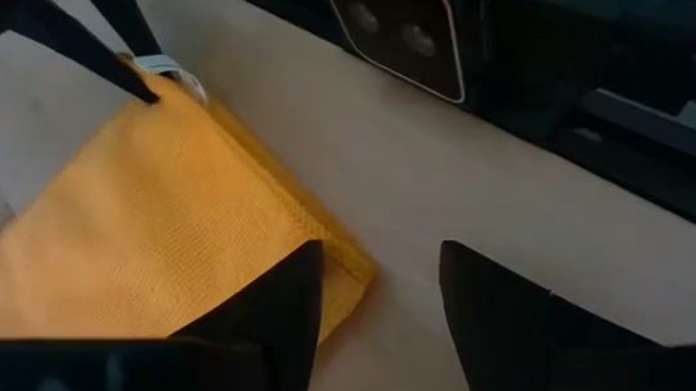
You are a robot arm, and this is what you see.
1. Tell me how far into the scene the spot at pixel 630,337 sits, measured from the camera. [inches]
2.4 in
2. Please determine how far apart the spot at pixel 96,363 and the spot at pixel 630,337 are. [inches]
2.7 in
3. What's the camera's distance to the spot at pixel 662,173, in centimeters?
9.9 cm
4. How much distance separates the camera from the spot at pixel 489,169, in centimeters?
11.8 cm
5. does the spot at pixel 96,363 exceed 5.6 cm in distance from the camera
no
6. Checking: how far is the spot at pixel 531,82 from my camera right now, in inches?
4.0 in
